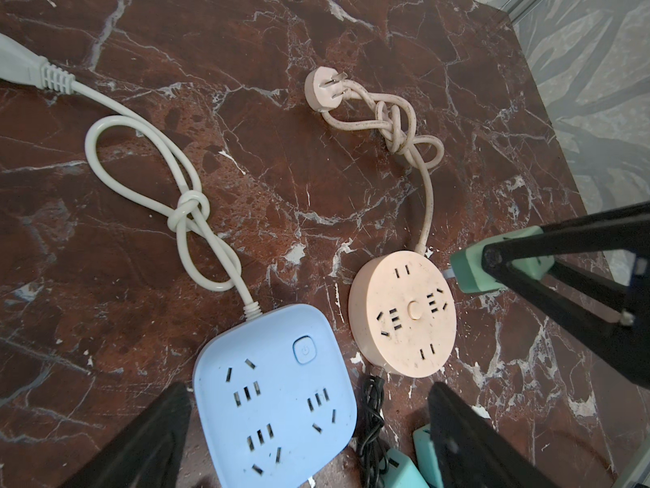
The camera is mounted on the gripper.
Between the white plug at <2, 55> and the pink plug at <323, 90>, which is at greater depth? the pink plug
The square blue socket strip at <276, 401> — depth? 17.4cm
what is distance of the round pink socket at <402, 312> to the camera 23.8cm
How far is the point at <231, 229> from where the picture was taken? 21.6cm
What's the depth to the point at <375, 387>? 22.7cm
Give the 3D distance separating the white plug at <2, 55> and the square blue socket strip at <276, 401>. 26.1cm
